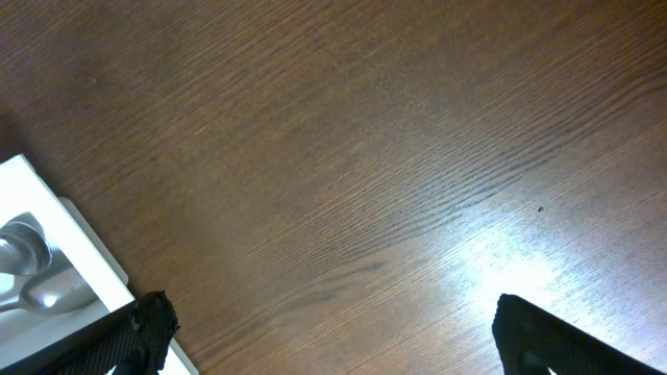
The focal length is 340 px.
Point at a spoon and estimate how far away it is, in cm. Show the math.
Pixel: (56, 292)
Edge pixels: (32, 276), (55, 315)
Apparent span = sqrt((55 - 32)^2 + (315 - 276)^2) = 45 px
Real span: about 3.3 cm
Depth = focal length * real span / apparent span = 340 * 3.3 / 45 = 24.9 cm
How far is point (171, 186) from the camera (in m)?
0.257
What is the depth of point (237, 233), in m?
0.268
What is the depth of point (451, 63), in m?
0.253
